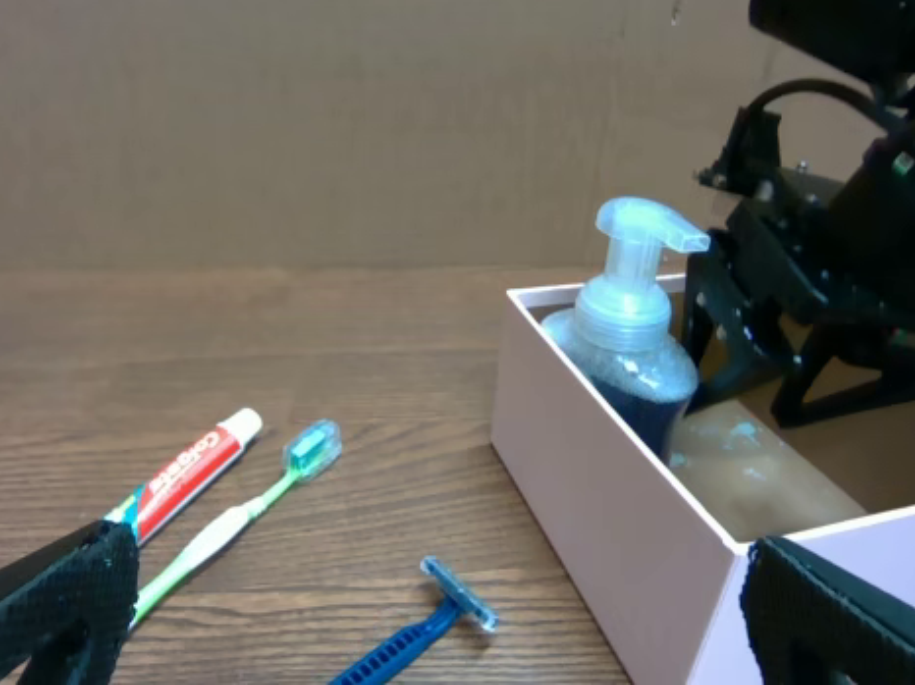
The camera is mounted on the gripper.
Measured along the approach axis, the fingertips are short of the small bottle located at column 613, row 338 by 18.2 centimetres.
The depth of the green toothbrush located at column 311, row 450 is 35.1 centimetres.
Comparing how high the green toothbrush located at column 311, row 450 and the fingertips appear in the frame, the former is higher.
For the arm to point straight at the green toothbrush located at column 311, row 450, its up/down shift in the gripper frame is 14.0 centimetres down.
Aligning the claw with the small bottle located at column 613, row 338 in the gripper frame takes 7.8 centimetres right and 5.4 centimetres down.
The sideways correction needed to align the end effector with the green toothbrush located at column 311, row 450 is 7.0 centimetres left.
